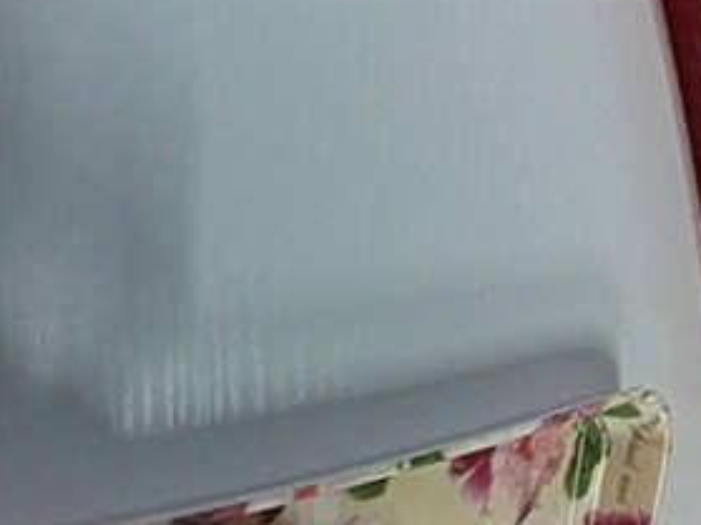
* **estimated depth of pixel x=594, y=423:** 22.3 cm.
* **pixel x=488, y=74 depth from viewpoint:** 17.8 cm.
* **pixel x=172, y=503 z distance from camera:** 14.7 cm.
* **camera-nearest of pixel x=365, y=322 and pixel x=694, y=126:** Pixel x=365, y=322.
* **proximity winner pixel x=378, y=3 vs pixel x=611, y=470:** Pixel x=378, y=3.
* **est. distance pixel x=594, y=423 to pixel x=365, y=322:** 8.9 cm.
